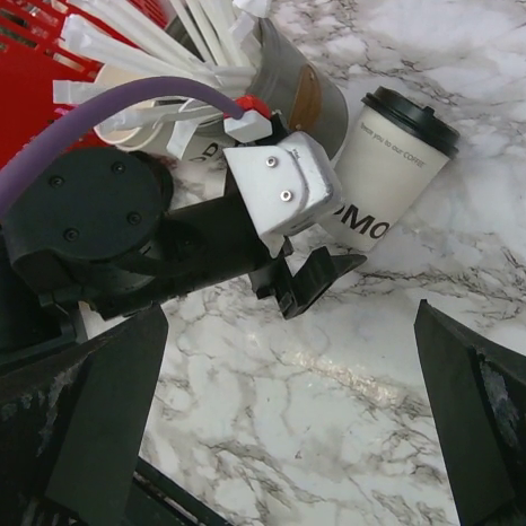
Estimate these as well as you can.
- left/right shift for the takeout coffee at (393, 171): Right: 2.9 inches.
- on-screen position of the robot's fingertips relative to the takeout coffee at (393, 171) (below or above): Below.
